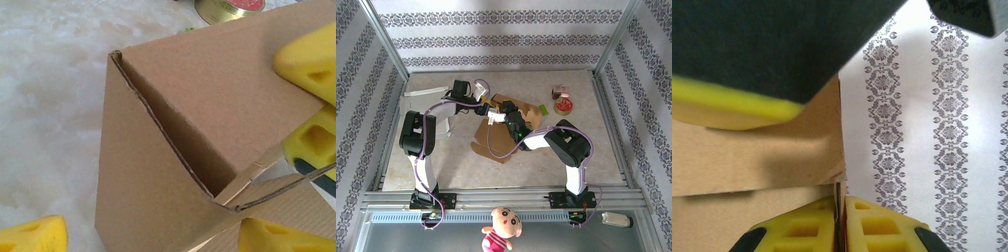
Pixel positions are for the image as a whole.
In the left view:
To land the fingertips on the box at pixel (x=149, y=175), translate the gripper 0 centimetres left, 3 centimetres up and 1 centimetre back.
